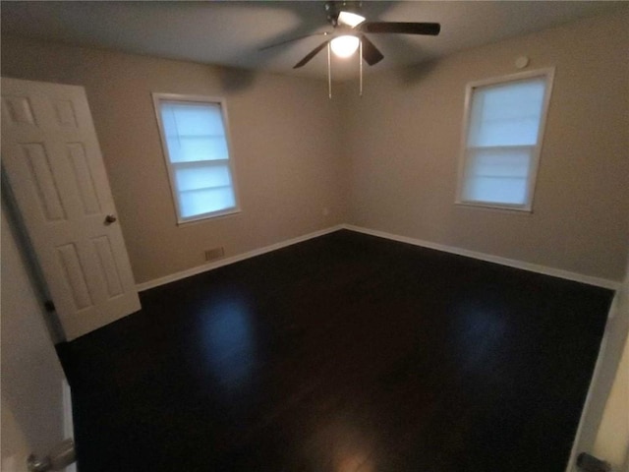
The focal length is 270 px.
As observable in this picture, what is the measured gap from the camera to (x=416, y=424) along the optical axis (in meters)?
1.49

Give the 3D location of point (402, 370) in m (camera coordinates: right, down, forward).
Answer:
(0.60, 0.91, 1.85)

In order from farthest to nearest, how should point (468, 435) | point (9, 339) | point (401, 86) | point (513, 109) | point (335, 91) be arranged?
1. point (335, 91)
2. point (401, 86)
3. point (513, 109)
4. point (468, 435)
5. point (9, 339)

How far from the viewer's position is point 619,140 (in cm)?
242

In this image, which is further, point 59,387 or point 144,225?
point 144,225

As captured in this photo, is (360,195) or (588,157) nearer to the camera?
(588,157)

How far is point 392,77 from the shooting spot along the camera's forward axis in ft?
12.5

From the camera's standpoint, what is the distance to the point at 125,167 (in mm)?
2885

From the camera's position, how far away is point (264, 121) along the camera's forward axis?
12.5 feet

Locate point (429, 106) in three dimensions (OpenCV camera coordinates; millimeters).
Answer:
(1513, -1693, 3555)

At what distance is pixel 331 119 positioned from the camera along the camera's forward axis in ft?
15.1

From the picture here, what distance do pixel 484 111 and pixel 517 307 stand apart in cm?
225

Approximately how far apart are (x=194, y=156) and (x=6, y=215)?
1.79 meters

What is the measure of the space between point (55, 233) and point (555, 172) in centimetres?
467

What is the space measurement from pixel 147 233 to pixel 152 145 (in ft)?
3.27

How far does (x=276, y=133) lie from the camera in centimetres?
398

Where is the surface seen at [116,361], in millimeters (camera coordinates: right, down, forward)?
(-1517, 960, 2078)

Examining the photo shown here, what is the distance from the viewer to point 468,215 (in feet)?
11.6

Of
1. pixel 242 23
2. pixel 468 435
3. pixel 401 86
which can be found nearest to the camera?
pixel 468 435

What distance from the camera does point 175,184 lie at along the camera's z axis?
3256 mm

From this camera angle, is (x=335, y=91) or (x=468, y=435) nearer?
(x=468, y=435)

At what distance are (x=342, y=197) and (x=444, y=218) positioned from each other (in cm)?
188

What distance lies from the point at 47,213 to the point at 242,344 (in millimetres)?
1862
